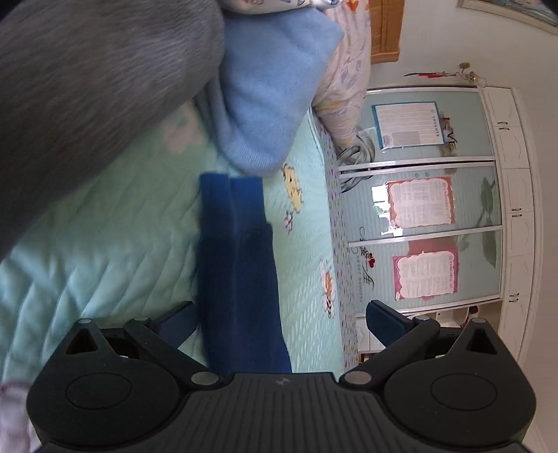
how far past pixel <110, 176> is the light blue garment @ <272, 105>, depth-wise around 5.6 centimetres
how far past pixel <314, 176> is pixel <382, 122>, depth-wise around 149.5 centimetres
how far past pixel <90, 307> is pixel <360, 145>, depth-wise around 200.3 centimetres
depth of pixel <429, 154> around 189.6 centimetres
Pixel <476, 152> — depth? around 173.0 centimetres
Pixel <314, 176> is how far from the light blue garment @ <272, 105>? around 34.2 centimetres
